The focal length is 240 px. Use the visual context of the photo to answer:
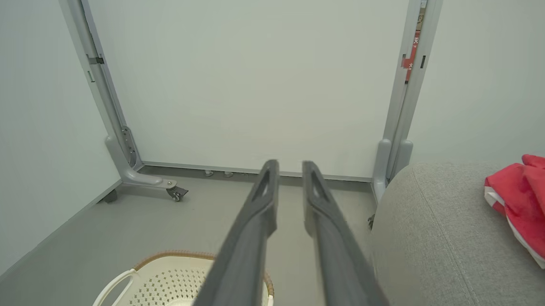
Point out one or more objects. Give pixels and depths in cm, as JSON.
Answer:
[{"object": "clothing", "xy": [540, 205], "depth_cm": 22.8}]

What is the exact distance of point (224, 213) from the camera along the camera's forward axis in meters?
0.825

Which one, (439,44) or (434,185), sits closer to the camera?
(434,185)

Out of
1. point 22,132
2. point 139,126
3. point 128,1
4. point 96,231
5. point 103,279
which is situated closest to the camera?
point 22,132

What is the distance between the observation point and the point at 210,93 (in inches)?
31.29

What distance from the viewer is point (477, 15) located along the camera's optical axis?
54.7 cm

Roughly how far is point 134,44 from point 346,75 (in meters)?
0.687

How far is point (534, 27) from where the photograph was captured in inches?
20.82

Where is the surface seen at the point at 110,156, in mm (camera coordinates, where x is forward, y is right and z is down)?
(824, -562, 13)

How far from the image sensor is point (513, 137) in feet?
2.181

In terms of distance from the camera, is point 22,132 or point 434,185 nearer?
point 434,185

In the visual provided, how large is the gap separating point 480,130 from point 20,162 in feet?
4.145

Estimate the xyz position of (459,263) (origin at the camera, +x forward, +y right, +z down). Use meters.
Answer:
(0.264, 0.220, 0.131)

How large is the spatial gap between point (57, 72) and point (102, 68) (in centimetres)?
18.6

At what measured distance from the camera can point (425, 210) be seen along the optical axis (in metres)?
0.351

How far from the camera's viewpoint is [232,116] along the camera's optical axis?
2.690 ft

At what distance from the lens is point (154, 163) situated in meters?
0.997

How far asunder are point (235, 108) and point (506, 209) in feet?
2.338
